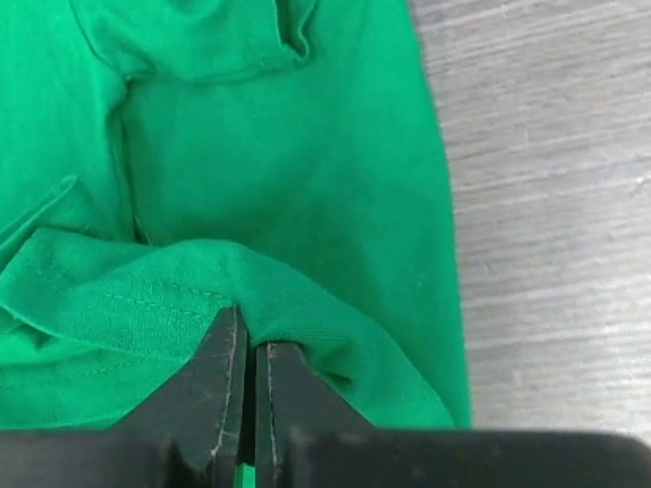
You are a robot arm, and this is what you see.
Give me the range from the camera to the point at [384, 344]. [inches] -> Approximately 7.0 inches
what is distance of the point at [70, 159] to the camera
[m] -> Approximately 0.225 meters
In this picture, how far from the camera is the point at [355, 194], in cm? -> Approximately 21.0 centimeters
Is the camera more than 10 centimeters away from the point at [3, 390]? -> Yes
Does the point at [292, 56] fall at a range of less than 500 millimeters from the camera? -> Yes
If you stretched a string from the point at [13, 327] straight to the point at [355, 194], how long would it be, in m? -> Approximately 0.116 meters
